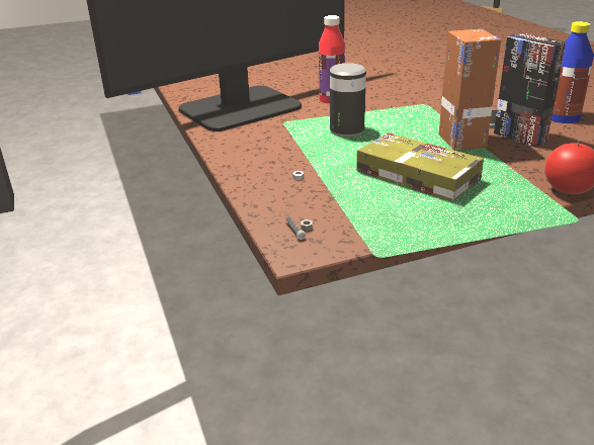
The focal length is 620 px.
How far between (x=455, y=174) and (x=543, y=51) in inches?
11.21

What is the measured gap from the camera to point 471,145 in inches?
43.17

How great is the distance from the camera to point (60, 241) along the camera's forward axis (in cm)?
207.3

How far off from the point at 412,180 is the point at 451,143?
0.585ft

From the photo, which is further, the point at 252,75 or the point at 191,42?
the point at 252,75

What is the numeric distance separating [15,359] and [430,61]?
1.291m

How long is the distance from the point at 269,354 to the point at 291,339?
0.257ft

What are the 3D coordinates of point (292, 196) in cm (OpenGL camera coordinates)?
(-0.6, 4.0, -96.8)

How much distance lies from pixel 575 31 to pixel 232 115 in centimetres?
65.9

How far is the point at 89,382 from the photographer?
1510 millimetres

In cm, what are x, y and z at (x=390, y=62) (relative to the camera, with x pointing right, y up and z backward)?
(23.5, 40.4, -156.8)

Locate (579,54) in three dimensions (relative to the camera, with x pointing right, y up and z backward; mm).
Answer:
(512, 306, -1126)

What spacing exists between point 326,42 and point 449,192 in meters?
0.487

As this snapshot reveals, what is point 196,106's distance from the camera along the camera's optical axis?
130.0 centimetres

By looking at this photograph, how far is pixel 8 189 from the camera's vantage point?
223.5cm

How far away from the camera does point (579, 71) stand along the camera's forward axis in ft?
3.732

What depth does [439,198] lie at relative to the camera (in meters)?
0.948

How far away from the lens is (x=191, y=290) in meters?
1.815

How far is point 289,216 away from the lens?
0.896 meters

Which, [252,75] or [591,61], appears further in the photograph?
[252,75]
